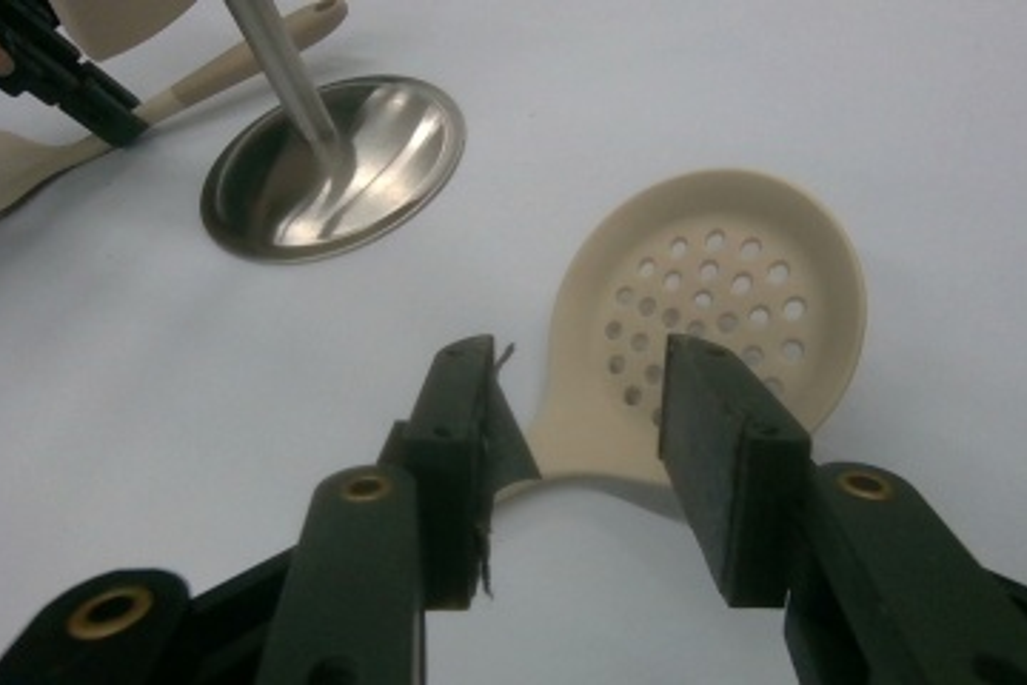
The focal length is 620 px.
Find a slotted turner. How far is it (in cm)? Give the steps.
Position in the image: (720, 264)
Edges: (556, 319), (863, 338)
Span in the image = sqrt((863 - 556)^2 + (338 - 319)^2) = 308 px
True span ≈ 9.8 cm
Depth = focal length * true span / span in the image = 620 * 9.8 / 308 = 19.7 cm
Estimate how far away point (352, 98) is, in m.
0.345
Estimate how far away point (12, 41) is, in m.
0.308
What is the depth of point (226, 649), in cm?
6.1
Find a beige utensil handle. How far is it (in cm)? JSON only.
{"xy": [229, 64], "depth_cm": 36.8}
